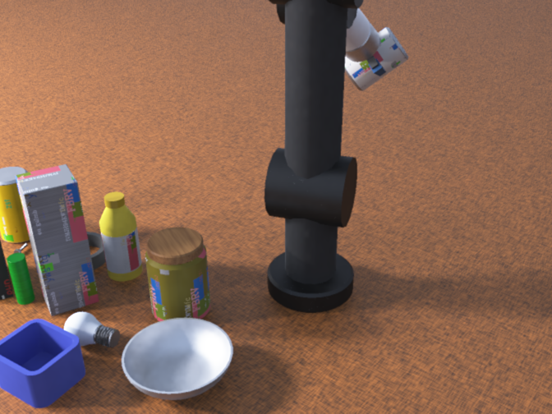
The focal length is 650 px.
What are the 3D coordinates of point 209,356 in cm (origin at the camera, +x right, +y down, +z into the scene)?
(-9.0, 20.0, 87.3)

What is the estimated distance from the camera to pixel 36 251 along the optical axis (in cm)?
91.0

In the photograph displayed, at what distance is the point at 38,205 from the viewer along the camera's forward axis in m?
0.88

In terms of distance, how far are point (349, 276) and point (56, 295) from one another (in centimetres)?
43.3

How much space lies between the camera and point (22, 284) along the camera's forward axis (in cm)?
96.9

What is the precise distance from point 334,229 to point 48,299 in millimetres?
429

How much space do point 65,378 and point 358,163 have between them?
2.603 feet

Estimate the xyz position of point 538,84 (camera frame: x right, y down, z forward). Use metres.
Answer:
(0.733, -0.343, 1.836)

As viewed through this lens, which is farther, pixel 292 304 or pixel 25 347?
pixel 292 304

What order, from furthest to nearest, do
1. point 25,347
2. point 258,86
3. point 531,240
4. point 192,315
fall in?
point 258,86 > point 531,240 > point 192,315 > point 25,347

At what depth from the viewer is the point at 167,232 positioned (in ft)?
3.06

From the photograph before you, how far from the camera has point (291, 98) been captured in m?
0.85

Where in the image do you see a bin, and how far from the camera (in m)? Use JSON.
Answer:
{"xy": [32, 356], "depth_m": 0.880}

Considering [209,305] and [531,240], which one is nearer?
[209,305]

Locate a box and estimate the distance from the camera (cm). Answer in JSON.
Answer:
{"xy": [58, 237], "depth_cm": 91.2}

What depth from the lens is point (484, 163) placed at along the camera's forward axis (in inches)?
55.08

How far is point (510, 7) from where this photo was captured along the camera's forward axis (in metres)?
2.65

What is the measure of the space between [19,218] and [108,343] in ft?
1.18

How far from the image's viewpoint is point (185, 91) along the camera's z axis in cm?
182.0
